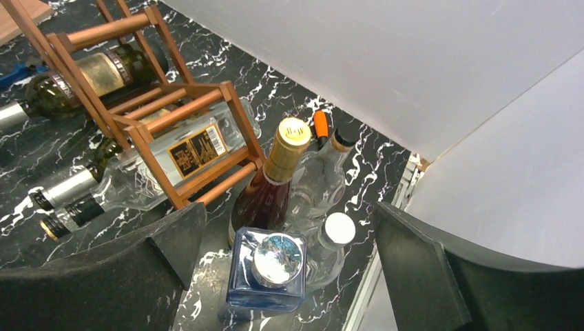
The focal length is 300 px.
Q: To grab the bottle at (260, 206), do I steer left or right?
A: left
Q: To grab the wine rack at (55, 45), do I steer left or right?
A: left
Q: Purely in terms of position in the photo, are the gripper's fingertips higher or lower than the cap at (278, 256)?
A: higher
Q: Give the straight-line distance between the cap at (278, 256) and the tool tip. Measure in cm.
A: 6.9cm
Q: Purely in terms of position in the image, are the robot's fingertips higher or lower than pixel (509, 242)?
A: higher
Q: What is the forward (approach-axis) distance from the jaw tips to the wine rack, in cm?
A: 23.8cm
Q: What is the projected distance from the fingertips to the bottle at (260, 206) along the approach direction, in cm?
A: 9.8cm
